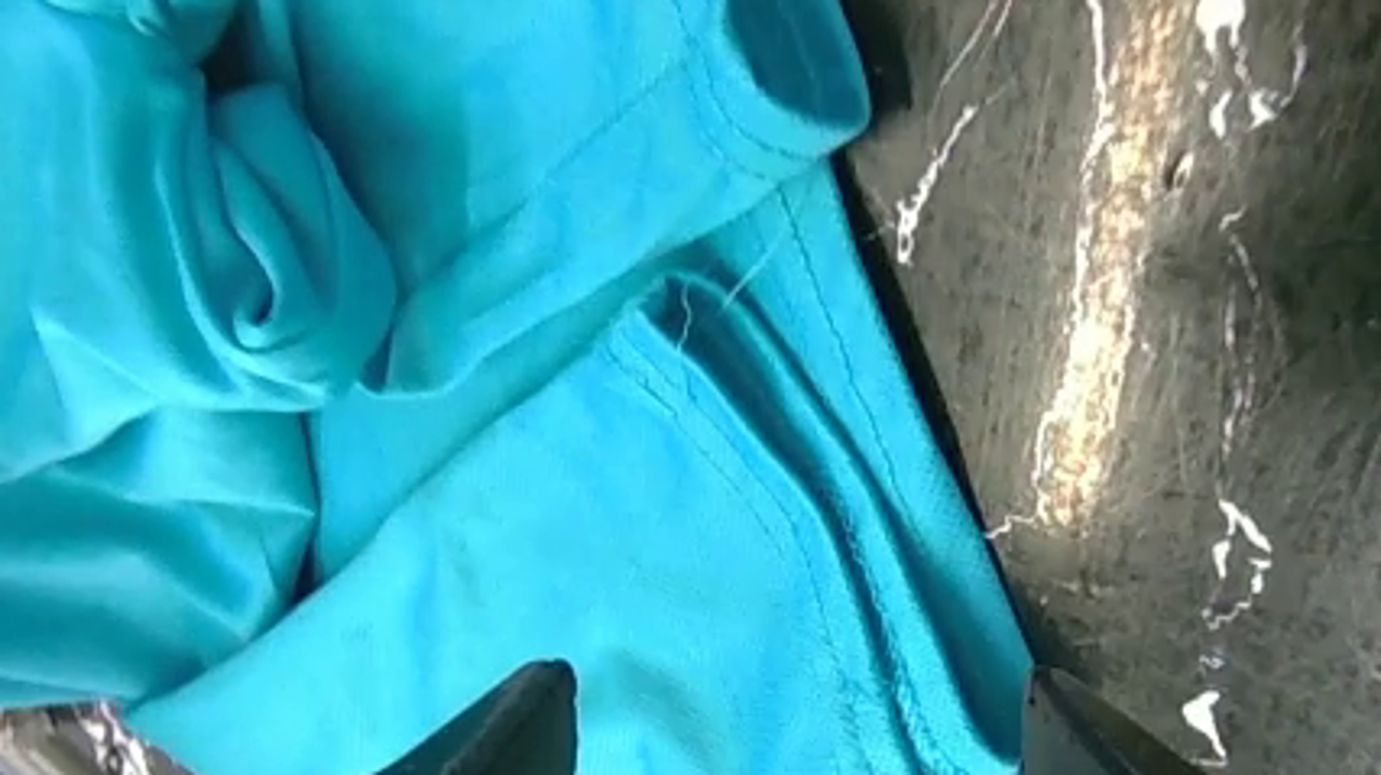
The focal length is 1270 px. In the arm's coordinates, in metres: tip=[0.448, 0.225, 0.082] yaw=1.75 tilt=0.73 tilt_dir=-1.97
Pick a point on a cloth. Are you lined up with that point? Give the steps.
Cloth: at (312, 299)
Where the gripper would land if it went straight down: (1058, 478)
Gap right in the picture ~ -0.128 m
Gap up in the picture ~ 0.015 m
Picture right, in the arm's axes = (cos(yaw), sin(yaw)) = (cos(1.75), sin(1.75)) = (-0.178, 0.984)
Picture up, in the arm's axes = (-sin(yaw), cos(yaw)) = (-0.984, -0.178)
Move = gap right * picture right + gap up * picture up = -0.128 * (-0.178, 0.984) + 0.015 * (-0.984, -0.178) = (0.008, -0.129) m
New position = tip + move = (0.448, 0.225) + (0.008, -0.129) = (0.456, 0.096) m
Length of the move = sqrt(0.008**2 + (-0.129)**2) = 0.129 m
Lined up (within 0.02 m)? 0.129 >= 0.02, so no
